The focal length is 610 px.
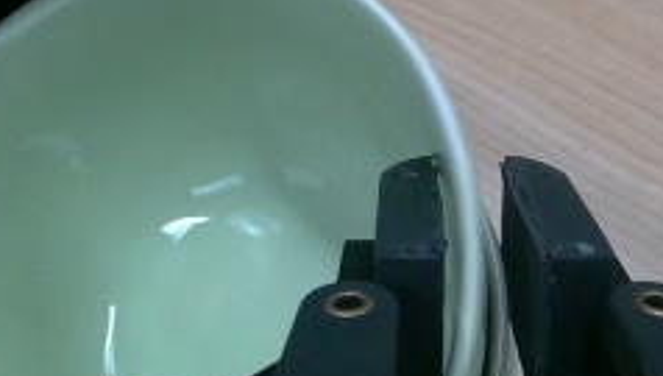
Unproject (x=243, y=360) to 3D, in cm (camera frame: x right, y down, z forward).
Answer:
(-2.3, 4.8, 17.3)

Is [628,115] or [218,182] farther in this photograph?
[628,115]

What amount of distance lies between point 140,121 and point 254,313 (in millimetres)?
62

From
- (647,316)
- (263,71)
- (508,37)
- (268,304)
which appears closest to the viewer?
(647,316)

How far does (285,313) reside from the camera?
6.83 inches

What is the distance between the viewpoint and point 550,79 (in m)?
0.229

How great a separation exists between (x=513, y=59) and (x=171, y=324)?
0.531 feet

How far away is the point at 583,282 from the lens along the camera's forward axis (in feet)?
0.218

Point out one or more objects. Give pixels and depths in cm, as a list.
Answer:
- bowl (149,243): 18.2 cm

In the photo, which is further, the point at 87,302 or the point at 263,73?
the point at 87,302

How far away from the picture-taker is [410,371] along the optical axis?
70 mm

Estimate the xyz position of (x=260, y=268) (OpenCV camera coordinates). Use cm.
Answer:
(-1.9, 2.3, 17.7)

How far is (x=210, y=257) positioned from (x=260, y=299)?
0.019 meters

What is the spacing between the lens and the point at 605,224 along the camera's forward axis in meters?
0.189

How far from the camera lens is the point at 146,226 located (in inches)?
7.14

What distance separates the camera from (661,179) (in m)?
0.191

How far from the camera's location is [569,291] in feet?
0.219

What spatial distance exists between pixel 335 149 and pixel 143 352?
82 millimetres
